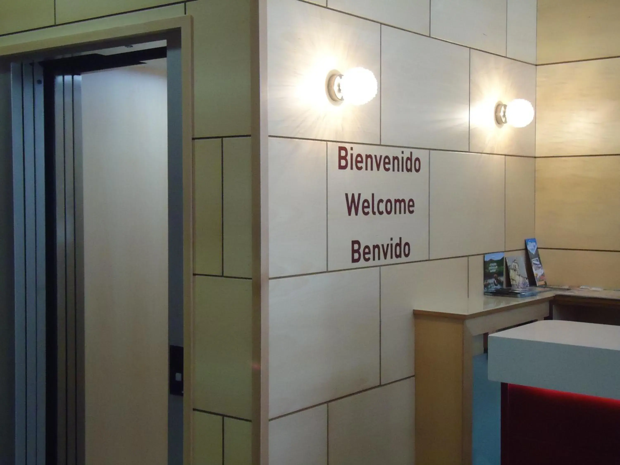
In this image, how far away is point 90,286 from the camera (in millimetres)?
3568

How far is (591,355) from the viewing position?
1.95 metres

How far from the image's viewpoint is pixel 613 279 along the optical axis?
4469mm

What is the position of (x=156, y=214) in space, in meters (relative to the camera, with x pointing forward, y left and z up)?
(4.02, 0.88, 0.10)

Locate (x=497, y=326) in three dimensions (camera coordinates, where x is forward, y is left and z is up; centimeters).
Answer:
(356, -96, -48)

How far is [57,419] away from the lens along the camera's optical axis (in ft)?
10.7

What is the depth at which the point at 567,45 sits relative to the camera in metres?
4.56

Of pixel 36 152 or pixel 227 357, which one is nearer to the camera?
pixel 227 357

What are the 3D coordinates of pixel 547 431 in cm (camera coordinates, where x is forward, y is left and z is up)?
(233, -79, -67)

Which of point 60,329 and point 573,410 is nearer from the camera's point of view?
point 573,410

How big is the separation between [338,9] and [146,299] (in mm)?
1949

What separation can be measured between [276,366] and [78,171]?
4.69 feet

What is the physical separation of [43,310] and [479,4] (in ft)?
9.59

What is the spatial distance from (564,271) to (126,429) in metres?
2.94

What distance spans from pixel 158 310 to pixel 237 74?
1.86 meters

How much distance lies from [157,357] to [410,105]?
1997 millimetres

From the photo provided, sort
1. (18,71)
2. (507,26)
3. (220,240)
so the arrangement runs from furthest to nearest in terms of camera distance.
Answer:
(507,26) → (18,71) → (220,240)

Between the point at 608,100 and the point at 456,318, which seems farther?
the point at 608,100

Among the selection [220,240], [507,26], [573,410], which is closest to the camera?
[573,410]

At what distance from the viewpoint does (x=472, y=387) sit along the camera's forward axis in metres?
3.34

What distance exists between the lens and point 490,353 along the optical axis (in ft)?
7.07

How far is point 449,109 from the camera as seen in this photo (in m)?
3.79

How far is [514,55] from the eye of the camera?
14.5 ft
